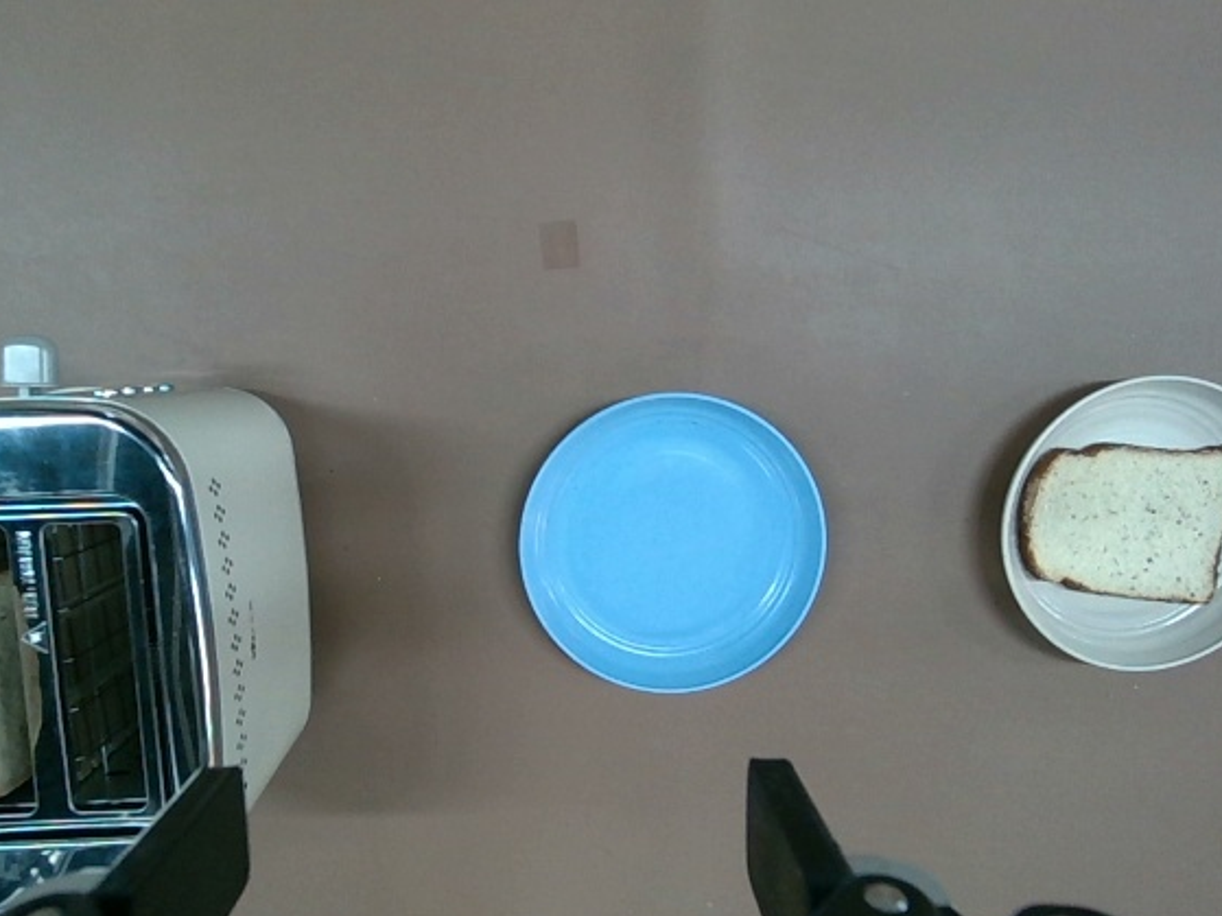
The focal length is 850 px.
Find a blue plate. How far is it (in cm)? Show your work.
Location: (672, 530)
Edge pixels: (521, 543), (825, 543)
Size in pixels = 825 - 521 = 304 px
Physical size ≈ 19.8 cm
Distance = focal length · physical size / size in pixels = 850 · 19.8 / 304 = 55.4 cm
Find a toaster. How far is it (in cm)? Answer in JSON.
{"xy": [138, 508], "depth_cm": 37.8}
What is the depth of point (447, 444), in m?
0.557
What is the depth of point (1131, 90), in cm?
53.7
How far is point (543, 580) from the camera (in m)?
0.555
